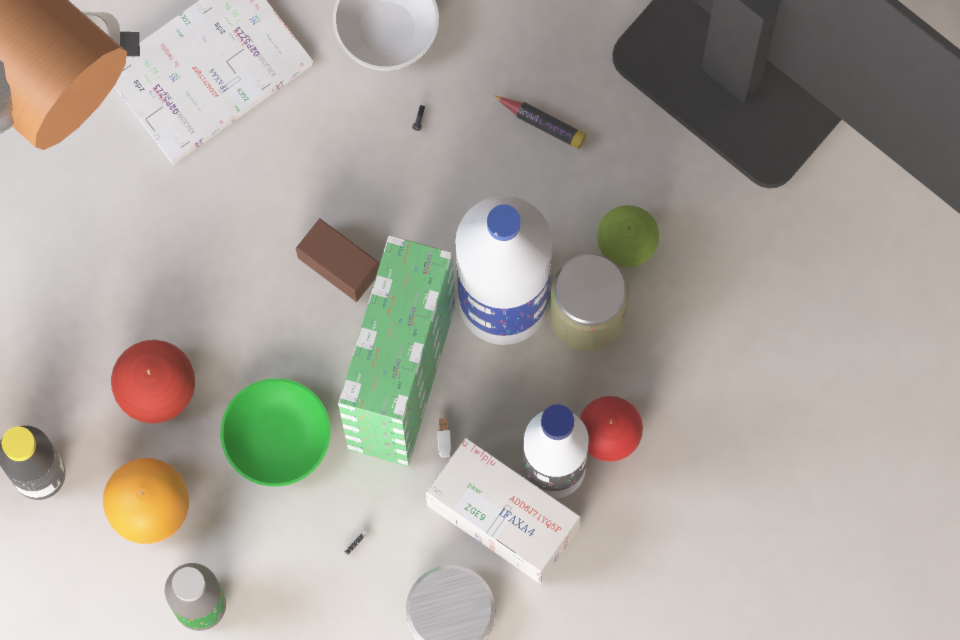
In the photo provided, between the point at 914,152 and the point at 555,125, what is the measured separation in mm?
369

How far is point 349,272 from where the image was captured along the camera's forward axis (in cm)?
352.2

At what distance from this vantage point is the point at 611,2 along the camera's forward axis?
11.903ft

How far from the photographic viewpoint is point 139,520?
3.444 m

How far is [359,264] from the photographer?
352.4 cm

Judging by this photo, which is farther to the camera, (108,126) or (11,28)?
(108,126)

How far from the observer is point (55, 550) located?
11.509 ft

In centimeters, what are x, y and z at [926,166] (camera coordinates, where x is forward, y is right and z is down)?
(343.7, 42.0, -14.4)

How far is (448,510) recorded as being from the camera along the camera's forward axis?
3454 mm

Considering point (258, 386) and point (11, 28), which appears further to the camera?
point (258, 386)

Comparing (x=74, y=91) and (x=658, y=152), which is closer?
(x=74, y=91)

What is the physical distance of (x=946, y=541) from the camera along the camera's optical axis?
11.497ft

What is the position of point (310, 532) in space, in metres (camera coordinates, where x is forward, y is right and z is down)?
(3.510, -0.163, 0.204)

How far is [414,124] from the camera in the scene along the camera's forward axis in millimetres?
3592

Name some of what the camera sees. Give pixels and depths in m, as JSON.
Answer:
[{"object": "plug", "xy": [444, 439], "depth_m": 3.517}, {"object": "can", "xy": [450, 605], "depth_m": 3.458}]

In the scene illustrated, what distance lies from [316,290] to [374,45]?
254mm

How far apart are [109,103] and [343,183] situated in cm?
24.6

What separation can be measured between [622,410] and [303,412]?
1.018ft
